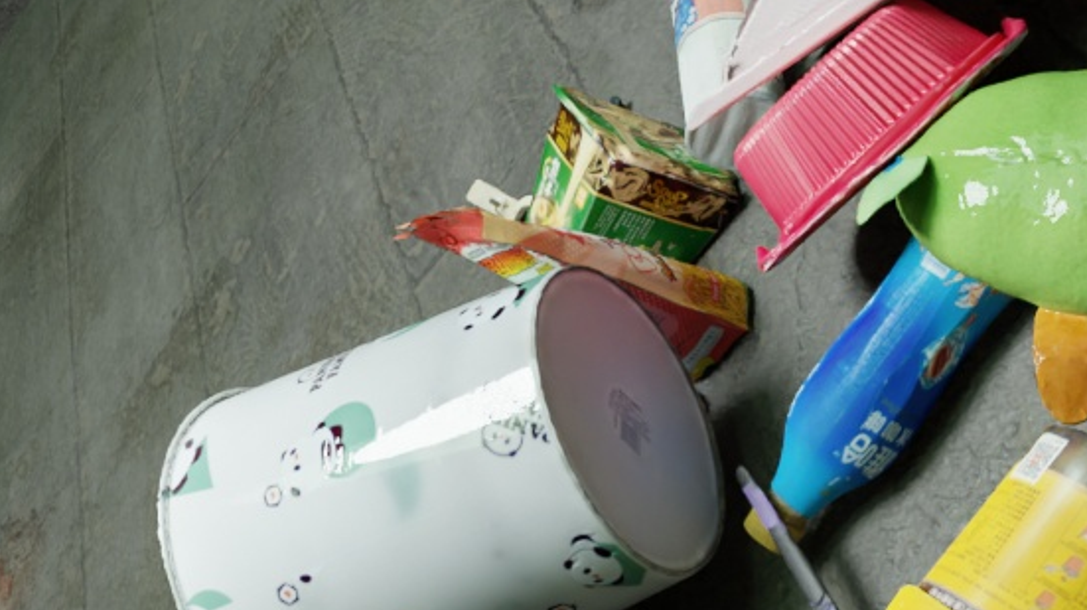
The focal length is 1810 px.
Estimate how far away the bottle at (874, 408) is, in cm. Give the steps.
Endpoints: (978, 280), (789, 530)
Actual span ≈ 16.7 cm
Span in pixels = √((978 - 789)² + (530 - 280)²) = 313 px
Depth = focal length · actual span / span in pixels = 1810 · 16.7 / 313 = 96.6 cm
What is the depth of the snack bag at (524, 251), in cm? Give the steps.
Endpoints: (435, 212), (732, 351)
Actual span ≈ 20.1 cm
Span in pixels = √((732 - 435)² + (351 - 212)²) = 328 px
Depth = focal length · actual span / span in pixels = 1810 · 20.1 / 328 = 110.9 cm
